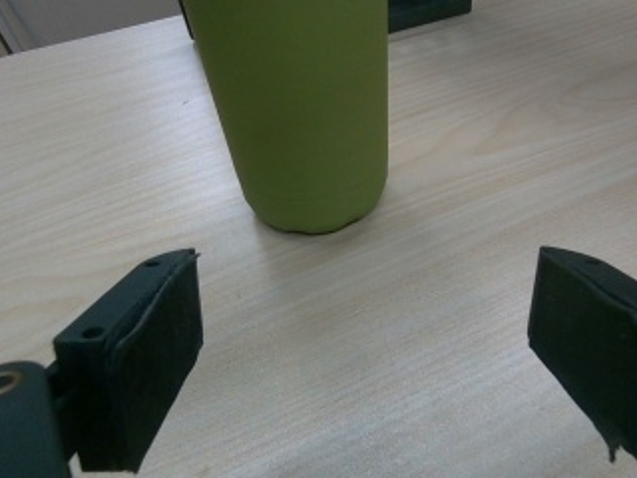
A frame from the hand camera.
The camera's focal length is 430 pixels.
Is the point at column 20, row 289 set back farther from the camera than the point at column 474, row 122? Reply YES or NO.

NO

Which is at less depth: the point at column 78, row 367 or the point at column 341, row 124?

The point at column 78, row 367

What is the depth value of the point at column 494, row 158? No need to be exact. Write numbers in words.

Twenty-two centimetres

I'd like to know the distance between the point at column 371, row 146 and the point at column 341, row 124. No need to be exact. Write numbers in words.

Two centimetres

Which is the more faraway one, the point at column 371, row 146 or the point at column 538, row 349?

The point at column 371, row 146

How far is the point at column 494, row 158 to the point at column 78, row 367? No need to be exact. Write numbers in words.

Twenty-one centimetres

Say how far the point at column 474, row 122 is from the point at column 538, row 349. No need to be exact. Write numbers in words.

Nineteen centimetres

